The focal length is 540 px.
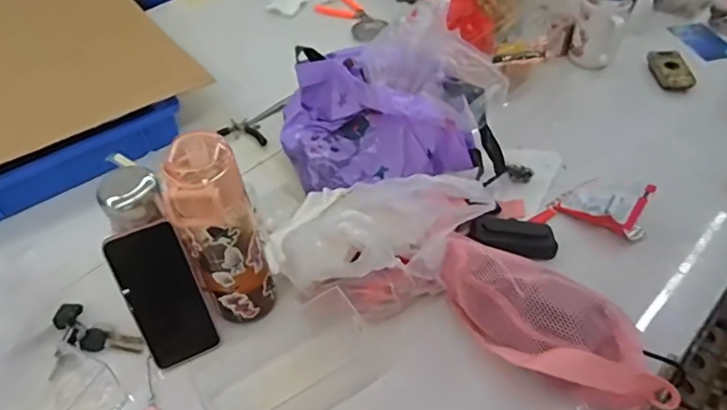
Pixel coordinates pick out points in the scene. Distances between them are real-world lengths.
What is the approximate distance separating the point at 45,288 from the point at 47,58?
71.9 cm

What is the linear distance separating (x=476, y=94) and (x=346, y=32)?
0.434 m

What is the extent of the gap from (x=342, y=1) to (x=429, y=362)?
835 millimetres

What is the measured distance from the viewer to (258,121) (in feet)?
2.926

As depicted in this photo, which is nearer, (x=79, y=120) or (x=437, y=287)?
(x=437, y=287)

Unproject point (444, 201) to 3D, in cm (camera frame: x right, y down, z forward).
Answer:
(9.3, -0.4, 62.5)

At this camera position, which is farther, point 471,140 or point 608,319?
point 471,140

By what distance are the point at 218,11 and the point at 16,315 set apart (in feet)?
2.423

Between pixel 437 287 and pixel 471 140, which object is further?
pixel 471 140

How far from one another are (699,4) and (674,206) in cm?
46.6

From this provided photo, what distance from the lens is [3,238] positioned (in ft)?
2.098

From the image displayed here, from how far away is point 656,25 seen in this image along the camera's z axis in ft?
3.420

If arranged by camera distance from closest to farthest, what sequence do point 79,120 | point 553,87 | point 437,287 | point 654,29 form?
point 437,287
point 553,87
point 654,29
point 79,120

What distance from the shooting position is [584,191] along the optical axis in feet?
2.372

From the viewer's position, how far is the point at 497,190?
0.763 meters

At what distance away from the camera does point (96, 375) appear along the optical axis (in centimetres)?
59.9

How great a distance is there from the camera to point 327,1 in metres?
1.166

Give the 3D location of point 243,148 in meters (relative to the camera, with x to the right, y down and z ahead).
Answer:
(-0.190, -0.090, 0.857)

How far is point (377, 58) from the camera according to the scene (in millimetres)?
728

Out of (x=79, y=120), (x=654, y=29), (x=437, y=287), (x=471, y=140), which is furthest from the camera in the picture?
(x=79, y=120)

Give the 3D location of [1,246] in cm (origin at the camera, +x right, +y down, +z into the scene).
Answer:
(-42.3, 4.9, 62.4)

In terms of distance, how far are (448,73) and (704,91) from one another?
461mm

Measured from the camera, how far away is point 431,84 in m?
0.740
